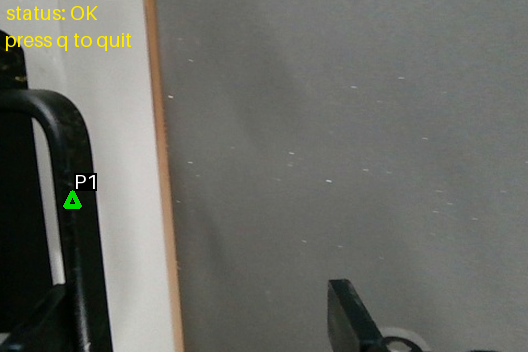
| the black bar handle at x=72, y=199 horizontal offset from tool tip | 3.7 cm to the left |
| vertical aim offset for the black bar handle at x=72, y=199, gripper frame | 5.0 cm up |
